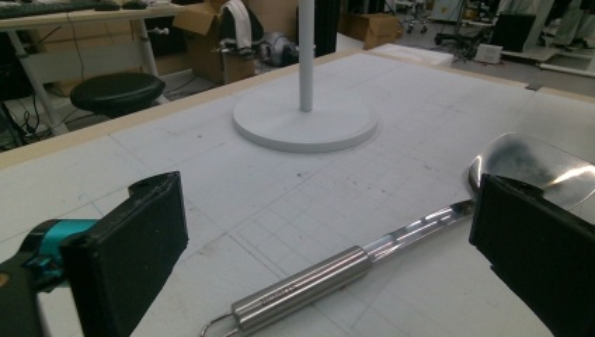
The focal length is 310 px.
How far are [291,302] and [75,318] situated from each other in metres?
0.140

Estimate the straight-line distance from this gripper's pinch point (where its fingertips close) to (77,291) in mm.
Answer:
78

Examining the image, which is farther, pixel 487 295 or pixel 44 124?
pixel 44 124

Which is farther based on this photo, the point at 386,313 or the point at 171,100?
the point at 171,100

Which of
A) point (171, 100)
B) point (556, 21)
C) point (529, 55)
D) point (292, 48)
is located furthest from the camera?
point (556, 21)

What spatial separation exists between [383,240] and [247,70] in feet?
7.671

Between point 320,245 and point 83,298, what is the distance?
205 millimetres

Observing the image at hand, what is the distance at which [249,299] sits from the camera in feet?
0.643

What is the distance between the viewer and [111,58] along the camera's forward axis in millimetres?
1707

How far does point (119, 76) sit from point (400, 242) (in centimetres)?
130.3

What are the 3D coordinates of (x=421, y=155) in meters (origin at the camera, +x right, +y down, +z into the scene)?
(0.149, -0.016, 0.366)

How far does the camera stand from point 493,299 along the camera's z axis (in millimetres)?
211

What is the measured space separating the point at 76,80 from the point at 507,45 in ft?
12.673

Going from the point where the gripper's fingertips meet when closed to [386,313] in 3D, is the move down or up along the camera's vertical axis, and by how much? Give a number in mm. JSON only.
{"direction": "down", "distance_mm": 89}

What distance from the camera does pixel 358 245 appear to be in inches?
9.89

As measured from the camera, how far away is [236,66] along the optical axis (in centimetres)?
228.8

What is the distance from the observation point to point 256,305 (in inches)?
7.61

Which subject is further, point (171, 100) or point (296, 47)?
point (296, 47)

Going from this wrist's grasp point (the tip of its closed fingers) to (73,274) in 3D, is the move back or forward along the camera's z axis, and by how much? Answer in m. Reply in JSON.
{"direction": "back", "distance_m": 0.059}

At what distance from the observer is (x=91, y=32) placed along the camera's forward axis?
163.8 centimetres

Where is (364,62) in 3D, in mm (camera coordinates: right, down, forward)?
(152, -243, 698)

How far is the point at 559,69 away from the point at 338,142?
3.657 meters

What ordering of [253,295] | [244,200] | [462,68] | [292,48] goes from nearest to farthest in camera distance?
[253,295] → [244,200] → [292,48] → [462,68]

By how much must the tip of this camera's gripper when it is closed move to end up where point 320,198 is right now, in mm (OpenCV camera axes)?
(13, 22, 183)

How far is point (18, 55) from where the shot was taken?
1.446m

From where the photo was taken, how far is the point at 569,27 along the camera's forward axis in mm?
3397

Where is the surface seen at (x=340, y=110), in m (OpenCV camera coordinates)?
(0.062, -0.085, 0.445)
